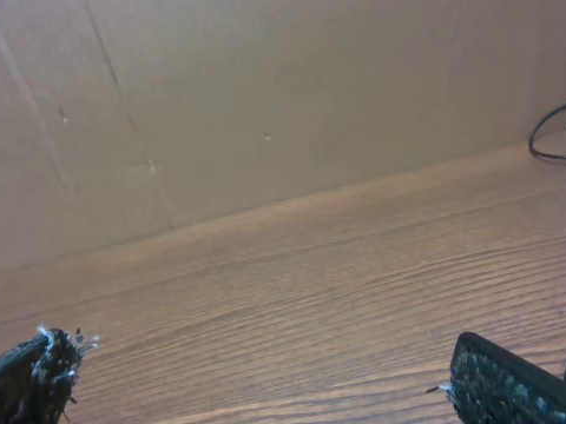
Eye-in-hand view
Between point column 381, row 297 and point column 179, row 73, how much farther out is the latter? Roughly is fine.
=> Depth-wise, point column 179, row 73 exceeds point column 381, row 297 by 175 mm.
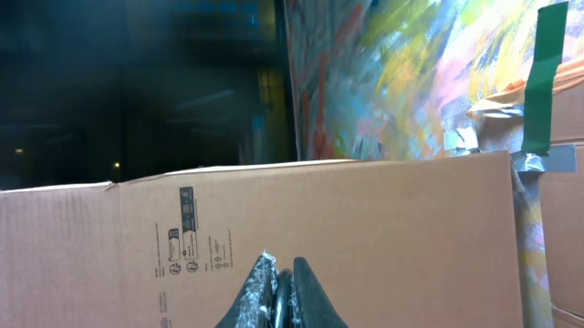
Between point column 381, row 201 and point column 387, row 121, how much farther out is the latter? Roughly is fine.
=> Depth-wise, point column 387, row 121 exceeds point column 381, row 201 by 502 mm.
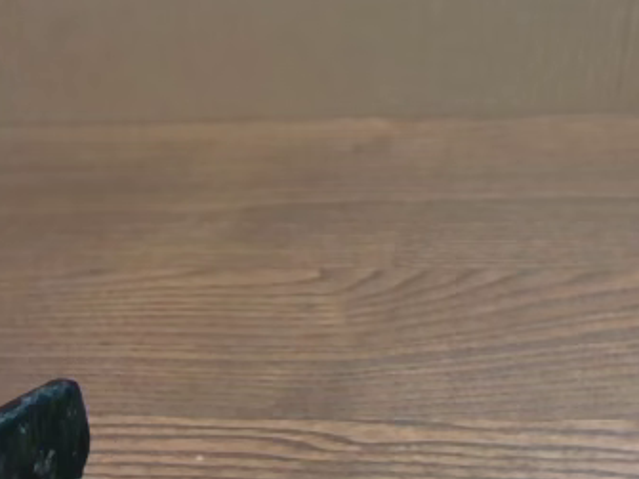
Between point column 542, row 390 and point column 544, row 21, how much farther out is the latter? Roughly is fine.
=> Depth-wise, point column 544, row 21 exceeds point column 542, row 390 by 235 mm.
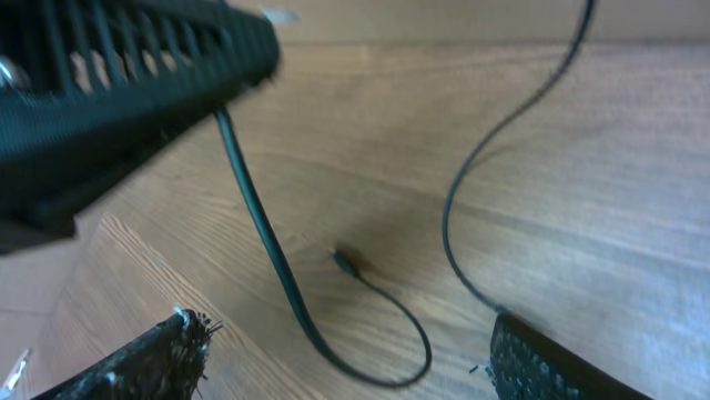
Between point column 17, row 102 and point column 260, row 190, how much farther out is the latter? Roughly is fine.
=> Depth-wise, point column 260, row 190 exceeds point column 17, row 102 by 411 mm.
